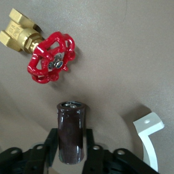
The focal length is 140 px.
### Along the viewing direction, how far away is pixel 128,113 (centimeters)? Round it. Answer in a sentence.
From the viewpoint of this photo, pixel 128,113 is 16 centimeters away.

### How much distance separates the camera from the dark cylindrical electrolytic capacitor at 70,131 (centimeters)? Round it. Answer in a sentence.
From the viewpoint of this photo, the dark cylindrical electrolytic capacitor at 70,131 is 14 centimeters away.

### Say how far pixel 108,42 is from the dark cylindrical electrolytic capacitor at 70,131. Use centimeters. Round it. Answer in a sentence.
The distance separating pixel 108,42 and the dark cylindrical electrolytic capacitor at 70,131 is roughly 10 centimeters.

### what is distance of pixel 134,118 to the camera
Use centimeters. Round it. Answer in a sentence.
From the lens, pixel 134,118 is about 16 centimeters away.

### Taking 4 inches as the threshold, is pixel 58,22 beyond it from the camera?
Yes.

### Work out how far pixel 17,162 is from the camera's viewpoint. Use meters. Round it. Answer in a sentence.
Along the camera's viewing axis, pixel 17,162 is 0.10 meters out.

